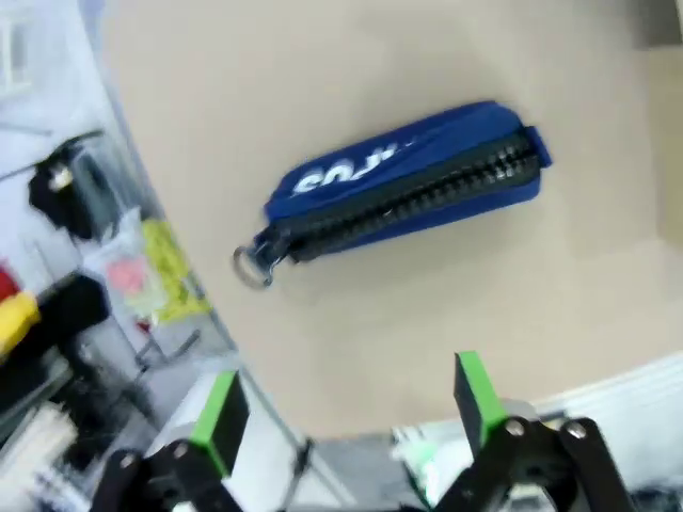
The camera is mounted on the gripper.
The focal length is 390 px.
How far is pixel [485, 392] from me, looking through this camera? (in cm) Looks like 11.4 cm.
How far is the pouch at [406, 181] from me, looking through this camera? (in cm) Looks like 23.4 cm.
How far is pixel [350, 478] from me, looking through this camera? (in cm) Looks like 183.4 cm.
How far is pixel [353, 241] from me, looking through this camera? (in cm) Looks like 26.5 cm.
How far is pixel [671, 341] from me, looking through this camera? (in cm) Looks like 33.0 cm.
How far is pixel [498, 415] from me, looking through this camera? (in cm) Looks like 10.3 cm.
